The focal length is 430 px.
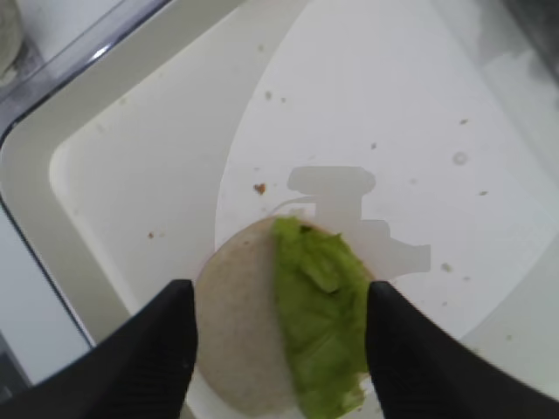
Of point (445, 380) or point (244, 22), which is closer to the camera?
point (445, 380)

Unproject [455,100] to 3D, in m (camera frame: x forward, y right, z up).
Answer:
(0.192, 0.078, 0.043)

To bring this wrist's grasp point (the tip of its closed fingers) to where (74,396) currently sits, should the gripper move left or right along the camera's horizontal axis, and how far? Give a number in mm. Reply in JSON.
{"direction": "left", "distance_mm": 32}

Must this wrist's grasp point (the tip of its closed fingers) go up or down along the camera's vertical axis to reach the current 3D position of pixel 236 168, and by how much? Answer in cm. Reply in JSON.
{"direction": "up", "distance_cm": 4.6}

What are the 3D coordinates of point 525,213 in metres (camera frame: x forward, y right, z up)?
(0.191, 0.108, -0.008)

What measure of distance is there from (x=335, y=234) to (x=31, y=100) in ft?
0.522

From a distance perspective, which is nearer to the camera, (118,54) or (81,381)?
(81,381)

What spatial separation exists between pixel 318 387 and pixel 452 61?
15.7 cm

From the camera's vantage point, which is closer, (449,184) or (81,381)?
(81,381)

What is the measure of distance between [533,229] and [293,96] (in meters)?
0.123

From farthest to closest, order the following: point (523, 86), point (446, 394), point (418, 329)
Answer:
point (523, 86)
point (418, 329)
point (446, 394)

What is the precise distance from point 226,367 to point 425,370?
13.9 cm

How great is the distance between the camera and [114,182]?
0.699 feet

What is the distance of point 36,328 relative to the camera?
224 millimetres

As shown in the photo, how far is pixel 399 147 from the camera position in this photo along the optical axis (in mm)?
196

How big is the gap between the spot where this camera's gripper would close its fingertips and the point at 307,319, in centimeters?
7.5

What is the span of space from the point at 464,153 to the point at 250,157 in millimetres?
98

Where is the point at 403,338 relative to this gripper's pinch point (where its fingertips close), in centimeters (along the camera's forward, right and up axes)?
(-3.3, 2.5, 0.5)

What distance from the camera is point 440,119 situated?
0.634ft

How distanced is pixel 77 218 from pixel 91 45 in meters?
0.085

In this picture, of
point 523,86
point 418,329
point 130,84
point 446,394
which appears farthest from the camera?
point 130,84

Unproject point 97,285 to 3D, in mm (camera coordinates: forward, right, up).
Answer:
(210, -90, -44)

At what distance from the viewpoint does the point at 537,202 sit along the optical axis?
0.625 ft

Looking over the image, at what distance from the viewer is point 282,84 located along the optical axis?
0.201 metres

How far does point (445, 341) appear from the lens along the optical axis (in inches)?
3.33

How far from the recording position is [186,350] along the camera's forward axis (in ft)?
0.268

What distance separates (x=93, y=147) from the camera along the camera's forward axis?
21.3 cm
